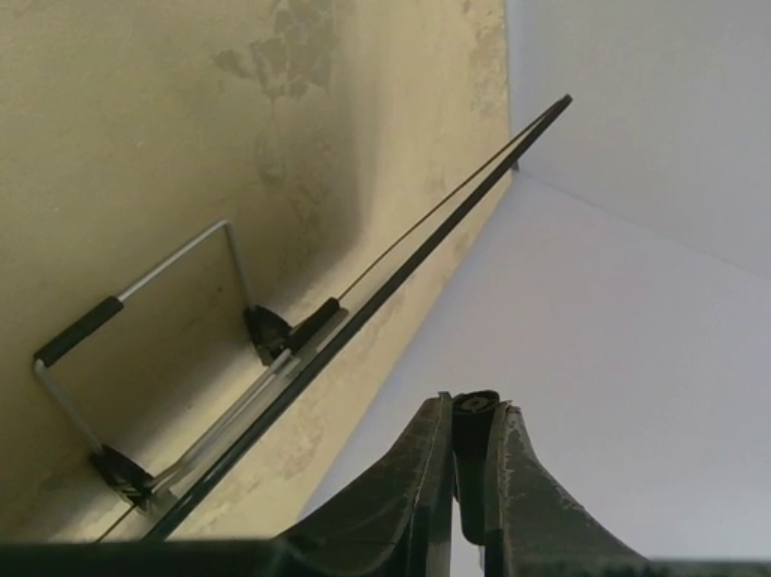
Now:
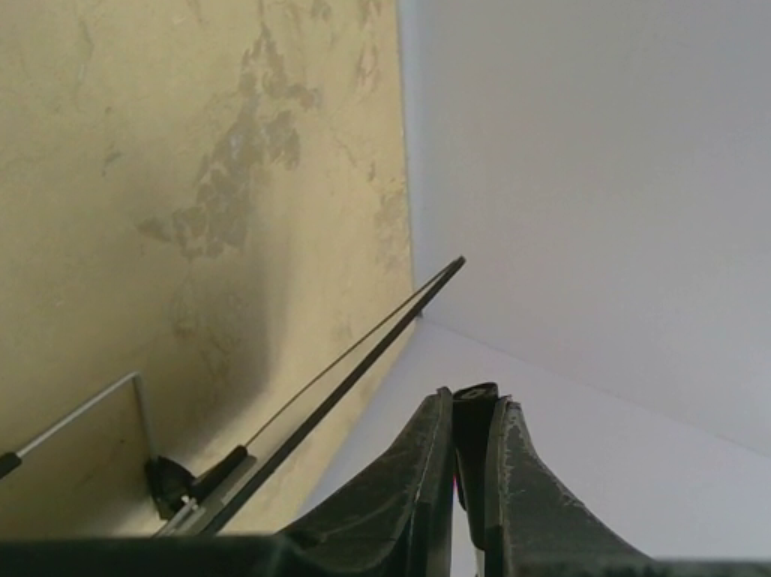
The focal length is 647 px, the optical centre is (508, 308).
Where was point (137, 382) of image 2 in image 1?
[228, 231]
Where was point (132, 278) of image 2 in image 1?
[213, 117]
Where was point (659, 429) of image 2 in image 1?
[768, 298]
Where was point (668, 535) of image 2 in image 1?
[768, 407]
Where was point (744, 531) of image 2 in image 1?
out of view
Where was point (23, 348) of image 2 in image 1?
[109, 191]
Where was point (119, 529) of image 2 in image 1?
[224, 373]
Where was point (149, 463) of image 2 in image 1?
[247, 312]
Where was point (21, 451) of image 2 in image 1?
[122, 296]
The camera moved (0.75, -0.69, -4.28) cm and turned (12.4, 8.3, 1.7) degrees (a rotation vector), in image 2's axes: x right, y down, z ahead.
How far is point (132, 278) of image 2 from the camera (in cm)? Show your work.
Match in image 1: (213, 117)
Lens distortion: small
Without the rotation = (213, 117) rotated by (-12.4, -8.3, -1.7) degrees = (102, 264)
Parallax in x = 102 - 132 = -30 px
Pixels from centre = 102 - 508 = -406 px
Depth = (focal length · move right - pixels from centre · move ahead) / parallax = (647 · 0.75 - (-406) · (-4.28)) / (-30) = (485.25 - 1737.68) / (-30) = -1252.43 / (-30) = 41.7 cm
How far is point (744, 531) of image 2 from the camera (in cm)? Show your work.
Match in image 1: out of view, so can't triangulate
Depth by eye ≈ 91.8 cm
